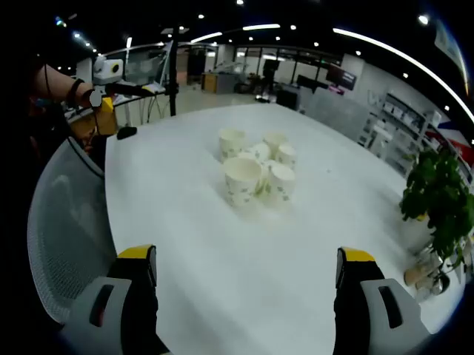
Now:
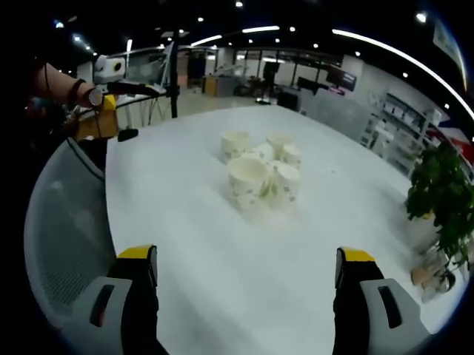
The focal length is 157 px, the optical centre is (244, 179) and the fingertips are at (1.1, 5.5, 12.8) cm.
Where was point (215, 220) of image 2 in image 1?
[212, 217]
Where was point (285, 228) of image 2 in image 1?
[279, 227]
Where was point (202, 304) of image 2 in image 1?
[199, 300]
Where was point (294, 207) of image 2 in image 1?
[289, 206]
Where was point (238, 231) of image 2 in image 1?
[233, 229]
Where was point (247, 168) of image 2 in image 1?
[242, 168]
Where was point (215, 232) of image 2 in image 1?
[211, 229]
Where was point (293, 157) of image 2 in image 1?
[288, 157]
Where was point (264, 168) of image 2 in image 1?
[258, 168]
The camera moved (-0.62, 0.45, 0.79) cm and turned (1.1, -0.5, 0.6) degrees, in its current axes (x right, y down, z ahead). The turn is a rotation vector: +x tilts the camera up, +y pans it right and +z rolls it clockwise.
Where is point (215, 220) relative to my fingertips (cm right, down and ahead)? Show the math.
Same point in image 1: (212, 217)
Lens distortion: small
Without the rotation = (212, 217) rotated by (-1.1, 0.5, -0.6) degrees = (214, 220)
Disparity in x = 214 - 215 = -1 px, too small to triangulate
Depth by eye ≈ 28.0 cm
Right of the camera ≈ -5.3 cm
Down from the camera ≈ 7.4 cm
From the fingertips = (right, down, depth) - fingertips = (-5.3, 7.4, 28.0) - (1.1, 5.5, 12.8) = (-6.4, 1.9, 15.2) cm
Is that point where the fingertips would close? no
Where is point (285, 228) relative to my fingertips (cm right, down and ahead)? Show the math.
Same point in image 1: (279, 227)
Lens distortion: small
Without the rotation = (279, 227) rotated by (-1.1, 0.5, -0.6) degrees = (281, 230)
Disparity in x = 281 - 285 = -4 px, too small to triangulate
Depth by eye ≈ 28.2 cm
Right of the camera ≈ 7.8 cm
Down from the camera ≈ 9.3 cm
From the fingertips = (right, down, depth) - fingertips = (7.8, 9.3, 28.2) - (1.1, 5.5, 12.8) = (6.7, 3.8, 15.4) cm
Is that point where the fingertips would close? no
